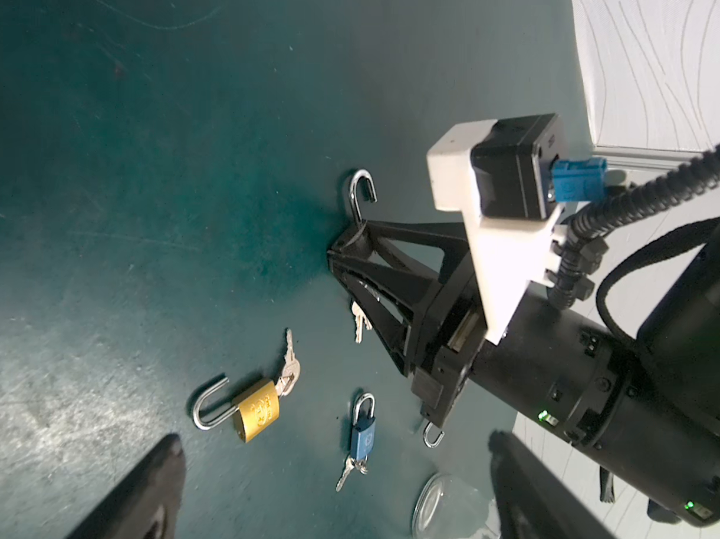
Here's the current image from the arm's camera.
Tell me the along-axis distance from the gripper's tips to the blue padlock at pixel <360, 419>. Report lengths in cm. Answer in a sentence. Along where the gripper points, the separation between its tips and the blue padlock at pixel <360, 419> is 16.3 cm.
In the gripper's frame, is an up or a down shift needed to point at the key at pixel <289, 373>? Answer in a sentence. To aim directly at the key at pixel <289, 373>, the end effector must shift, in its own frame, down.
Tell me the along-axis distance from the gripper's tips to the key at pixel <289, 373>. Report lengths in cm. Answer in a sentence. Along where the gripper points, the separation between its tips and the key at pixel <289, 373> is 12.0 cm.
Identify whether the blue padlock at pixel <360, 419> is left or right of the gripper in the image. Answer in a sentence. The blue padlock at pixel <360, 419> lies to the gripper's right.
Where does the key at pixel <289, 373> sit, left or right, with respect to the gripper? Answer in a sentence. To reach the key at pixel <289, 373>, the hand has to go left.
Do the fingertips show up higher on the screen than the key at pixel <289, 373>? No.
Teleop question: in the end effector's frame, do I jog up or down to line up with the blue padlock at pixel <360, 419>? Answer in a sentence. In the end effector's frame, the vertical direction toward the blue padlock at pixel <360, 419> is down.
